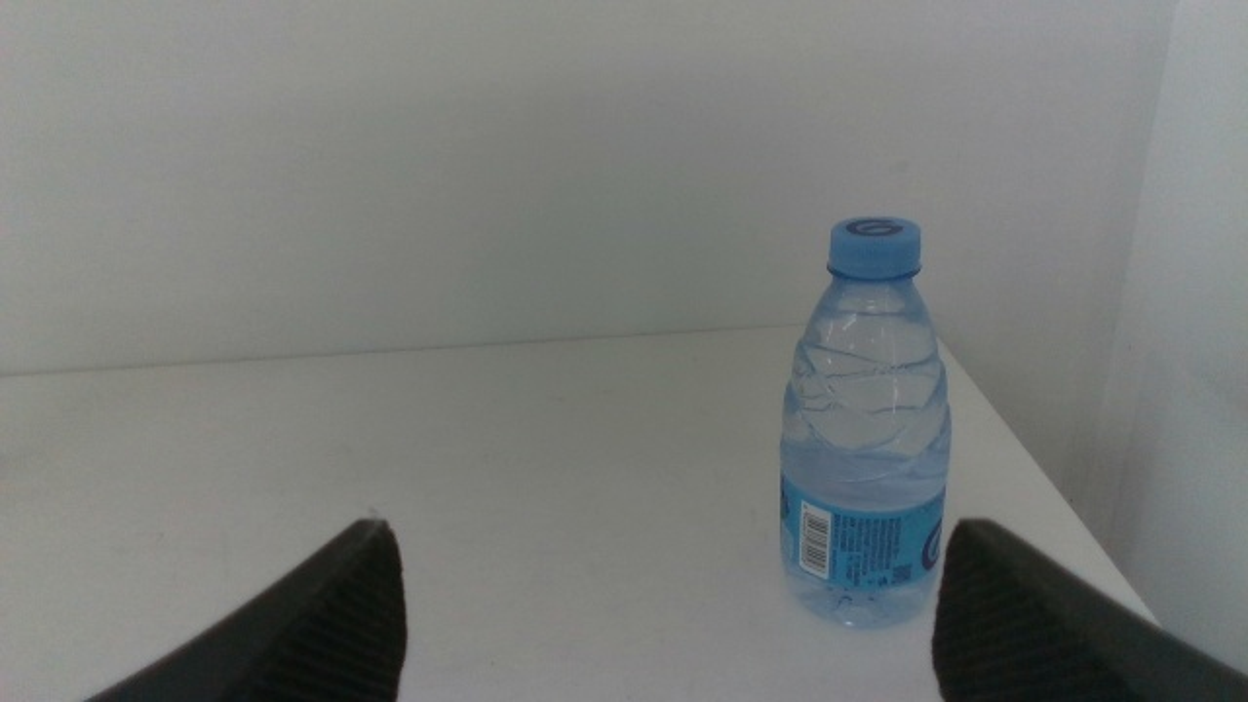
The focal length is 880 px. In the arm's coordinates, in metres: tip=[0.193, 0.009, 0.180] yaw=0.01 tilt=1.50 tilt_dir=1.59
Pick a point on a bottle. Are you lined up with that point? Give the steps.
Bottle: at (864, 437)
Where the gripper would land if lowered vertically: below the image
Offset right in the image ≈ 0.080 m
Offset up in the image ≈ 0.197 m
Image right, in the arm's axes = (cos(yaw), sin(yaw)) = (cos(0.01), sin(0.01)) = (1.000, 0.010)
Image up, in the arm's axes = (-sin(yaw), cos(yaw)) = (-0.010, 1.000)
Move = offset right × image right + offset up × image up = 0.080 × (1.000, 0.010) + 0.197 × (-0.010, 1.000) = (0.078, 0.198) m
New position = tip + move = (0.193, 0.009) + (0.078, 0.198) = (0.271, 0.207) m
Length of the move = √(0.078² + 0.198²) = 0.213 m
Lined up (within 0.02 m)? 0.213 ≥ 0.02, so no
